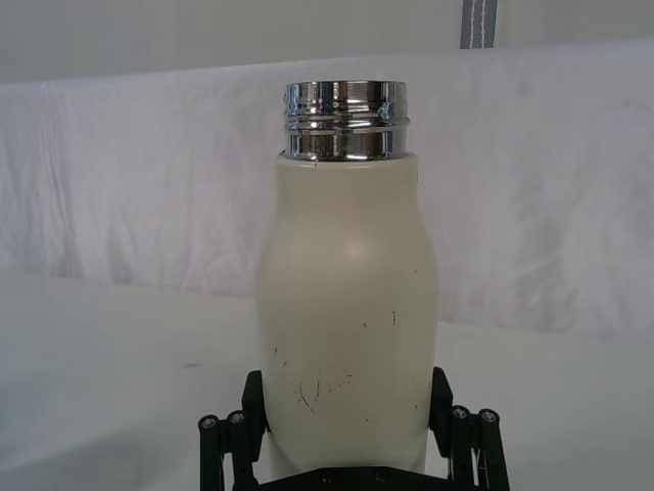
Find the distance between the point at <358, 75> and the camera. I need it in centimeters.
48.2
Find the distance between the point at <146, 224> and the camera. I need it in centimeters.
63.2
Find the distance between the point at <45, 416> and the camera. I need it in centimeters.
32.1
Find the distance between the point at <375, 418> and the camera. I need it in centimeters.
13.8
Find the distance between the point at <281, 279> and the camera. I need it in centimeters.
13.0
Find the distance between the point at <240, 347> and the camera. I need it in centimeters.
42.5
